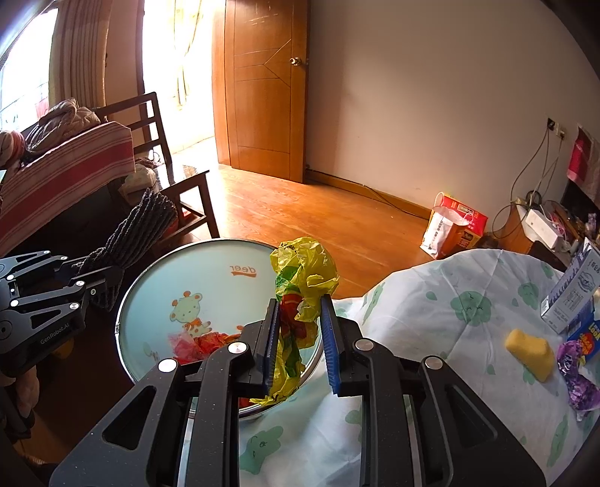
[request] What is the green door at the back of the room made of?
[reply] The door is brown rather than green, and it looks like wood.
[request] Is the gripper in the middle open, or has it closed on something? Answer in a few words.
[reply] Closed on a crinkled wrapper
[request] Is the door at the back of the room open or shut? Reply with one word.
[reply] Open
[request] What's the camera's distance to the pale blue enamel basin at (210,280)? (in mm) Reply in plain English.
[reply] About 317mm.
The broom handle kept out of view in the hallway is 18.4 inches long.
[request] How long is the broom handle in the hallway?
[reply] The broom handle in the hallway is 18.4 inches long.
[request] Find the depth of the yellow plastic bag at (300,296). (in mm) Reply in plain English.
[reply] It's 118mm away.
